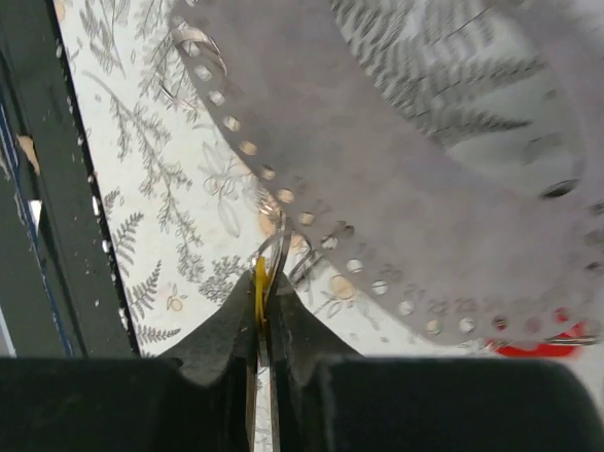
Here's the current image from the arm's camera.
How far does the spot at column 27, row 243 sit from the spot at column 79, row 161?
(A) 36 millimeters (B) 78 millimeters (C) 16 millimeters
(B) 78 millimeters
The spot at column 93, row 283 is how far from the camera?
(A) 520 millimeters (B) 275 millimeters (C) 983 millimeters
(B) 275 millimeters
Report the point-to-point distance between the spot at column 542, row 81 and the spot at column 473, row 243.
(A) 239 millimeters (B) 69 millimeters (C) 446 millimeters (D) 128 millimeters
(B) 69 millimeters
